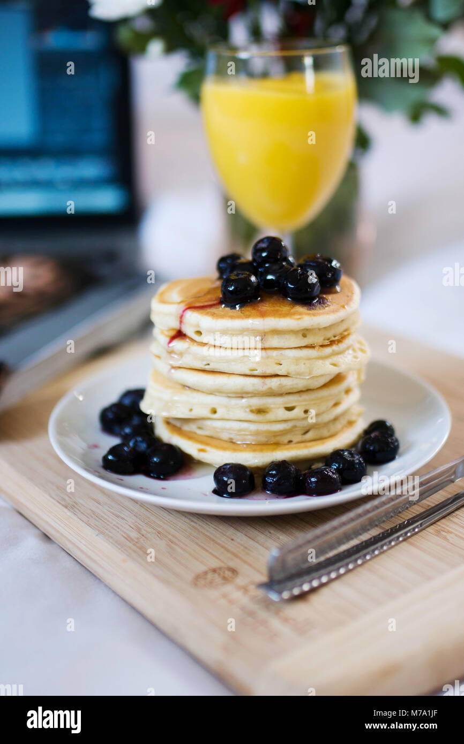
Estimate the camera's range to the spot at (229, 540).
426mm.
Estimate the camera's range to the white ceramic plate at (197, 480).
446mm.
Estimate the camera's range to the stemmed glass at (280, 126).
582mm.
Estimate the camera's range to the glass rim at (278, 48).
589mm.
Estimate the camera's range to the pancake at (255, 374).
441mm.
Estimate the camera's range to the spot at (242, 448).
449mm.
